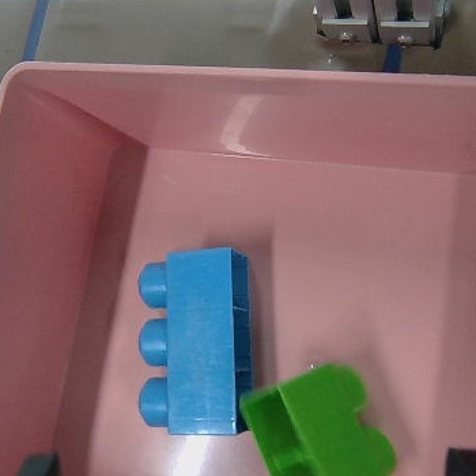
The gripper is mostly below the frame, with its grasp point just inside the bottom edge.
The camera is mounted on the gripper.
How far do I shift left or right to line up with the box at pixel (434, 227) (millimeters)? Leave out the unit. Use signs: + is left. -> -108
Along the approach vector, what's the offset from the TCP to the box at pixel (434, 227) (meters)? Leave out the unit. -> 0.175
